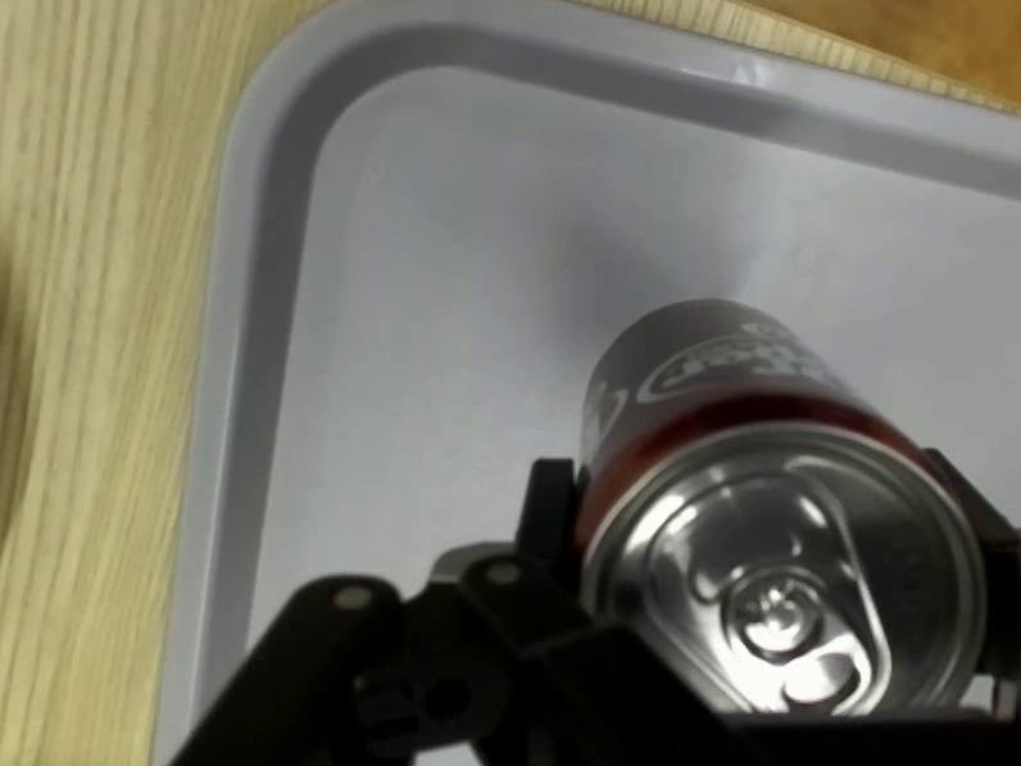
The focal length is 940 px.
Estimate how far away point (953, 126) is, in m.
0.242
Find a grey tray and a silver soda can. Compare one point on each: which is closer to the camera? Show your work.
Grey tray: pixel (522, 167), depth: about 25.1 cm
Silver soda can: pixel (779, 542), depth: about 13.4 cm
Depths: 13.4 < 25.1
Closer to the camera: silver soda can
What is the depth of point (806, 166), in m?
0.258
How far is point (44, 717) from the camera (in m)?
0.294
